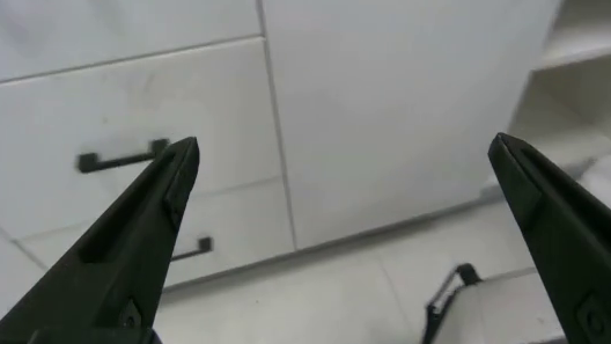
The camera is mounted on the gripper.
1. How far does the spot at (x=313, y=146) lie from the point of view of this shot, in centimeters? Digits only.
52.7
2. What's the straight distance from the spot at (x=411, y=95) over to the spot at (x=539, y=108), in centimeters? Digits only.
56.2
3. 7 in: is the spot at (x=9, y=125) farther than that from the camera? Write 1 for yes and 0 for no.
1
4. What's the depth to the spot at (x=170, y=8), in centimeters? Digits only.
35.7
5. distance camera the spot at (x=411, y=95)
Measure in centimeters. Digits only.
51.0
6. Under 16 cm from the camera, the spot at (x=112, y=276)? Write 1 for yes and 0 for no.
1
